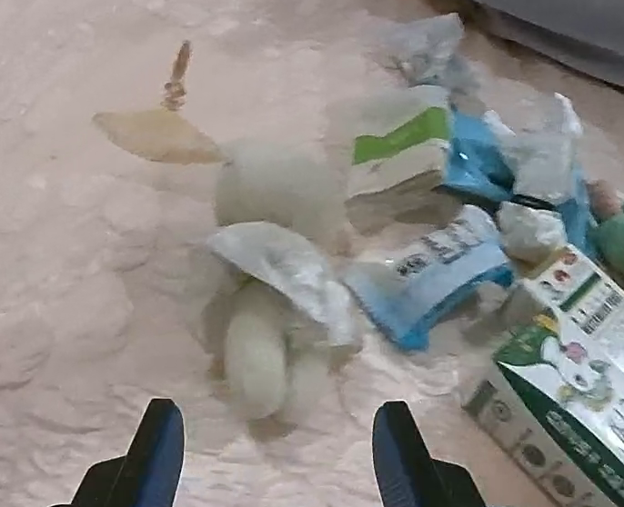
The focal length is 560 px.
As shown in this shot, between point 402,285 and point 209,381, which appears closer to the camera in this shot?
point 209,381

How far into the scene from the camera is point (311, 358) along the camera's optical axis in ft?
0.63

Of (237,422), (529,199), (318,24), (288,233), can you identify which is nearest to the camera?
(237,422)

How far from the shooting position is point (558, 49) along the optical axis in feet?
1.22

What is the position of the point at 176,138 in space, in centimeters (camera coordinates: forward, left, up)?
(27.9, 6.9, 6.0)

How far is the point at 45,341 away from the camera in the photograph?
189mm

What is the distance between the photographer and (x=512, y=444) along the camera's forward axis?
199 millimetres

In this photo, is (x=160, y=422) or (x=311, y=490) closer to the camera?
(x=160, y=422)

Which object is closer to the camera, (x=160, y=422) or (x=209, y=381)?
(x=160, y=422)

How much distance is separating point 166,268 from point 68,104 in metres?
0.12

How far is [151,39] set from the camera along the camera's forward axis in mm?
316

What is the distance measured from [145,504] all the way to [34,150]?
0.22m

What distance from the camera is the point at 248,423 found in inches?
7.50

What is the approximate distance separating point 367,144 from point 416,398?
131mm

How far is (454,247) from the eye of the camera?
0.23 meters

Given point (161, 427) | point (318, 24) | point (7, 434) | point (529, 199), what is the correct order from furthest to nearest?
1. point (318, 24)
2. point (529, 199)
3. point (7, 434)
4. point (161, 427)

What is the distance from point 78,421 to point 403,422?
12.0 centimetres

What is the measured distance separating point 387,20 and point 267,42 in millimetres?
96

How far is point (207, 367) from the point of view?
0.660ft

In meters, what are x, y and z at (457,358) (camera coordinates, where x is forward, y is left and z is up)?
(0.232, -0.063, -0.044)

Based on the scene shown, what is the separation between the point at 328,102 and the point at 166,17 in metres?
0.12

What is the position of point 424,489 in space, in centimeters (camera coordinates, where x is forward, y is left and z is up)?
(8.7, -1.9, -3.9)

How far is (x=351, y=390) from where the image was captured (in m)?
0.21
